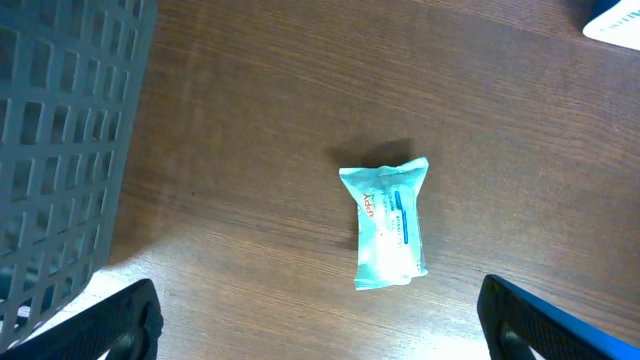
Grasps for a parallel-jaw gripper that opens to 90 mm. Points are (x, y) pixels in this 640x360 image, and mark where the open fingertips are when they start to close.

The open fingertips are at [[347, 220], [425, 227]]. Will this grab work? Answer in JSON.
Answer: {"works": true}

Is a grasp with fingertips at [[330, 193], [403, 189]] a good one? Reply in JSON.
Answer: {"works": false, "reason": "finger_hits_object"}

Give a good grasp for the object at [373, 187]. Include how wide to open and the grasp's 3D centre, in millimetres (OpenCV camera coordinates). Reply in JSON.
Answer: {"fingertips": [[346, 227], [422, 217]], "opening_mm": 78, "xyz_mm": [64, 42, 334]}

